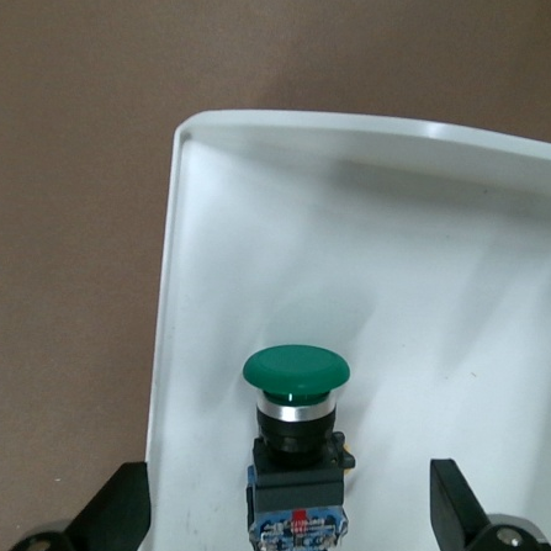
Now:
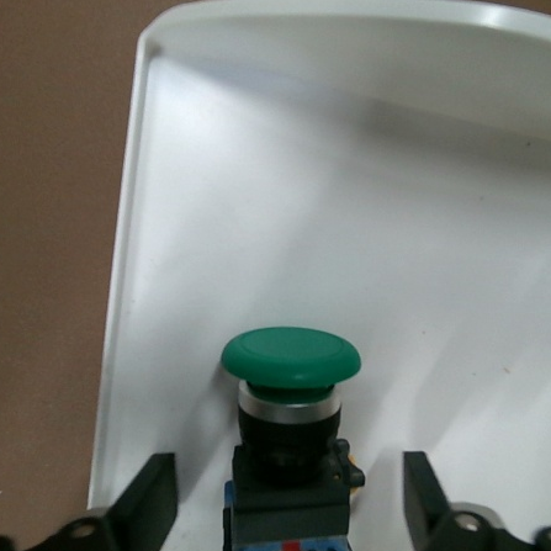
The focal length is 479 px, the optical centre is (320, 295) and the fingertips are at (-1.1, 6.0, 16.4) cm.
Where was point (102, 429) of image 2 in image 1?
[152, 427]
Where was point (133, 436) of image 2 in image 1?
[177, 432]
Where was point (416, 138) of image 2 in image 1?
[392, 192]
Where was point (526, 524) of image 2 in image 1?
[497, 495]
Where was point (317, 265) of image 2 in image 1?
[316, 295]
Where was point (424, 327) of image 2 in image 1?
[404, 341]
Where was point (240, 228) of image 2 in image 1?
[255, 269]
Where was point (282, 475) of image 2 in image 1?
[291, 460]
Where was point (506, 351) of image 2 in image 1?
[472, 359]
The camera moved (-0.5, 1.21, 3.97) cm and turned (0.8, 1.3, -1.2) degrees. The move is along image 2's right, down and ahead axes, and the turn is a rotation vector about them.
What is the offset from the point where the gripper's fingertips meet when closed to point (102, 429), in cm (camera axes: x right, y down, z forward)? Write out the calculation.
Match in image 1: (152, 427)
Lens distortion: small
Corrected for the turn = (152, 427) rotated by (-0.8, -1.3, 1.2) degrees = (136, 432)
Parallax in x = 136 - 102 = 34 px
Pixels from centre = 136 - 320 = -184 px
Depth = (focal length * move right - pixels from centre * move ahead) / parallax = (479 * (-0.5) - (-184) * 3.97) / 34 = (-239.5 - (-730.48)) / 34 = 490.98 / 34 = 14.4 cm
Right of the camera = (x - centre x) * depth / focal length = (102 - 320) * 14.4 / 479 = -6.6 cm
Down from the camera = (y - centre y) * depth / focal length = (429 - 295) * 14.4 / 479 = 4.0 cm
From the fingertips = (right, down, depth) - fingertips = (-6.6, 4.0, 14.4) - (-1.1, 6.0, 16.4) = (-5.5, -2.0, -2.0) cm
Between the fingers? no
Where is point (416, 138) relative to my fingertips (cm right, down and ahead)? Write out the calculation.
Match in image 1: (392, 192)
Lens distortion: small
Corrected for the turn = (392, 192) rotated by (-0.8, -1.3, 1.2) degrees = (383, 201)
Parallax in y = 201 - 138 = 63 px
Pixels from centre = 201 - 295 = -94 px
Depth = (focal length * move down - pixels from centre * move ahead) / parallax = (479 * 1.21 - (-94) * 3.97) / 63 = (579.59 - (-373.18)) / 63 = 952.77 / 63 = 15.1 cm
Right of the camera = (x - centre x) * depth / focal length = (416 - 320) * 15.1 / 479 = 3.0 cm
Down from the camera = (y - centre y) * depth / focal length = (138 - 295) * 15.1 / 479 = -4.9 cm
From the fingertips = (right, down, depth) - fingertips = (3.0, -4.9, 15.1) - (-1.1, 6.0, 16.4) = (4.1, -10.9, -1.3) cm
Between the fingers? no
